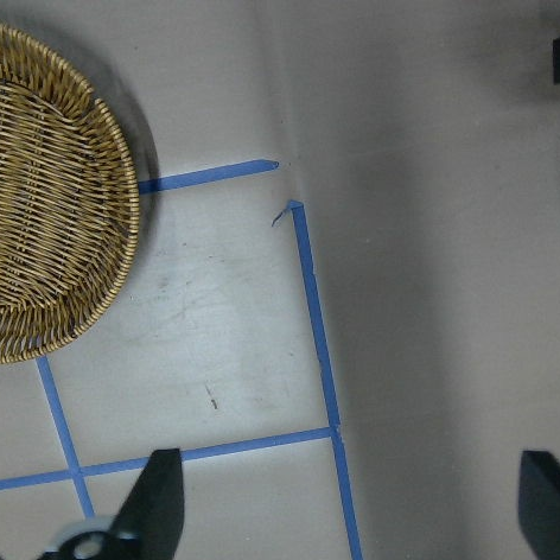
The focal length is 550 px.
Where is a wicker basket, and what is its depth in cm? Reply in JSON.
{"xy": [20, 157], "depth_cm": 42.3}
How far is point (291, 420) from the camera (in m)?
0.479
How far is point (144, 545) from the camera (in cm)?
11.4
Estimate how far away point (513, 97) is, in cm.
41.9
